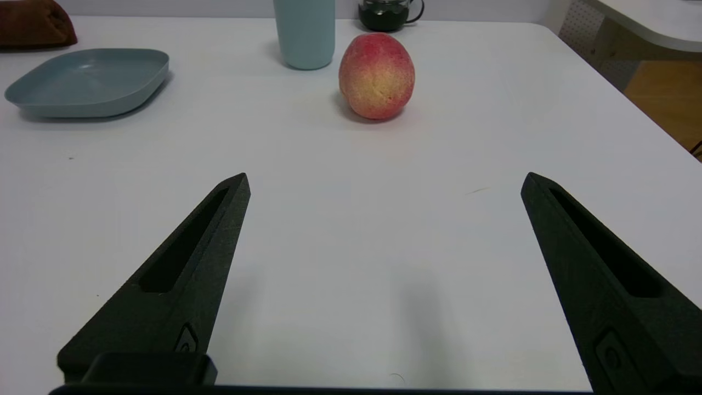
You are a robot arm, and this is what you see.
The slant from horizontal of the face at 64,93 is 7°.
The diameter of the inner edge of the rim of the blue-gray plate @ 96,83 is 5.3 inches.
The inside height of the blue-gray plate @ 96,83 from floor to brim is 0.8 inches.
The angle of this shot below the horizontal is 44°.
